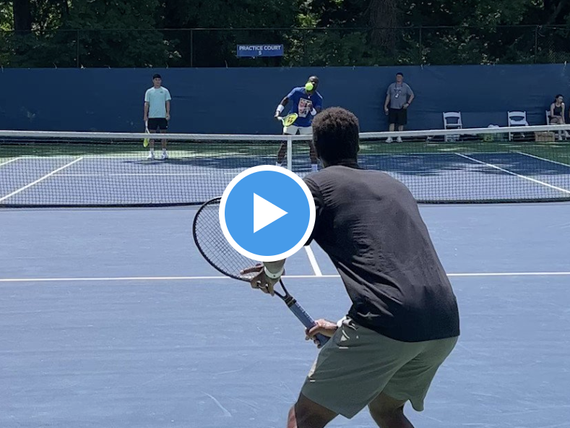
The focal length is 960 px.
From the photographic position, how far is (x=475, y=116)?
27212 millimetres

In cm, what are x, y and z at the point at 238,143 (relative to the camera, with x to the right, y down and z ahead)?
(-131, -197, 2698)

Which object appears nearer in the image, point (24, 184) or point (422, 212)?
point (422, 212)

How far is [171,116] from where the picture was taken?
88.2ft

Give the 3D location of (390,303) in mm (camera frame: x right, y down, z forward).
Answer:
(382, 323, 3502)

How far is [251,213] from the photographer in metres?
3.86

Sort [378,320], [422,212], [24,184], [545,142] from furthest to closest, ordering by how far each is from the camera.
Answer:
[545,142] → [24,184] → [422,212] → [378,320]

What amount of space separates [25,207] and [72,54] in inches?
655

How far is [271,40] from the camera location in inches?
1210

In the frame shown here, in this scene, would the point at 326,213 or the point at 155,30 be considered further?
the point at 155,30

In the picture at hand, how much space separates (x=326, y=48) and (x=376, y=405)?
26.5m

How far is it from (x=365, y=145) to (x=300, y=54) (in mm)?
6093

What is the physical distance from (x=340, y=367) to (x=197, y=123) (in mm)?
23618

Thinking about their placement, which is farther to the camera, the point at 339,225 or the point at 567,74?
the point at 567,74

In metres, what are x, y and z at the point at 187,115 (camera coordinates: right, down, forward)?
(-2.73, -2.76, 26.92)

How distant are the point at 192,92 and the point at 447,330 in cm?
2382

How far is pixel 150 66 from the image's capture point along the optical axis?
29850mm

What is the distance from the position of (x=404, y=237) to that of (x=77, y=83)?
2445 centimetres

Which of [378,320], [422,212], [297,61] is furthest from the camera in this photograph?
[297,61]

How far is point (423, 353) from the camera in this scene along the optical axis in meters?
3.67

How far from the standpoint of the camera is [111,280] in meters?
8.46

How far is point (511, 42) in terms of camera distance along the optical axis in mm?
31939

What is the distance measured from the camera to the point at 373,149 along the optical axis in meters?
23.7
